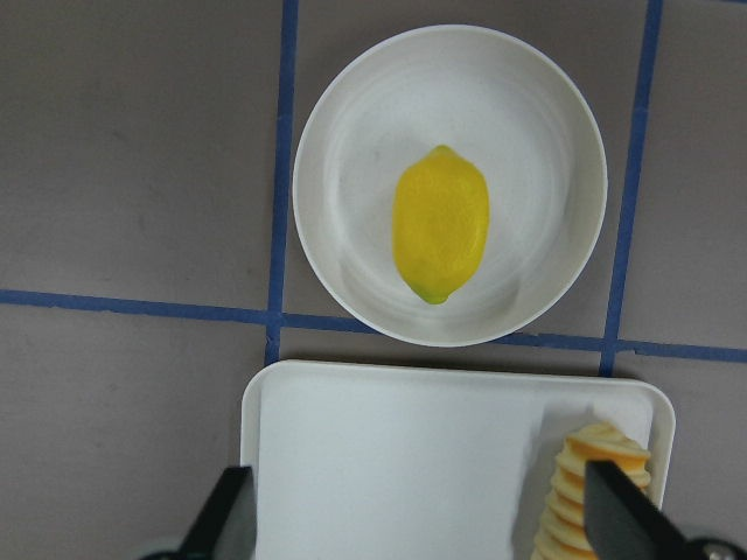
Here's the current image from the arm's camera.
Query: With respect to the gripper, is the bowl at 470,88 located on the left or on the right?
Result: Aligning the TCP with the bowl at 470,88 requires a shift to the right.
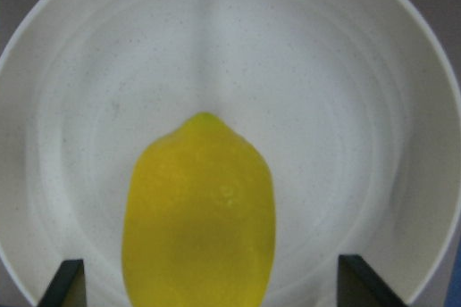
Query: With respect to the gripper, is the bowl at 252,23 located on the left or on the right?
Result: Aligning the TCP with the bowl at 252,23 requires a shift to the right.
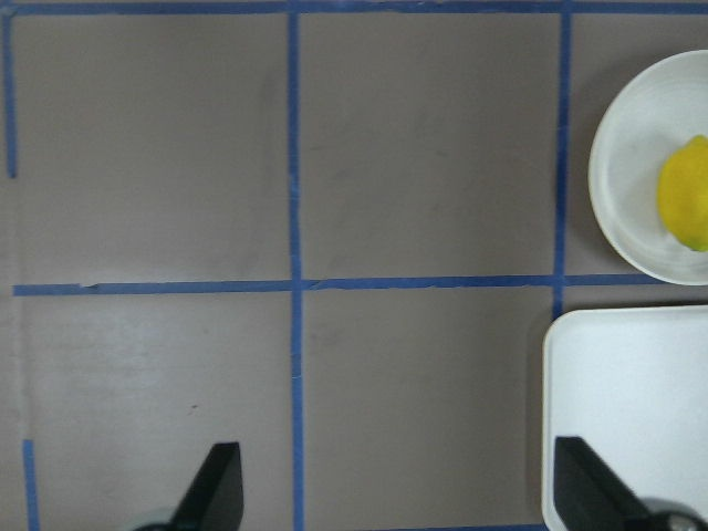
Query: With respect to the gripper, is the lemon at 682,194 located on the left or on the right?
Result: Aligning the TCP with the lemon at 682,194 requires a shift to the right.
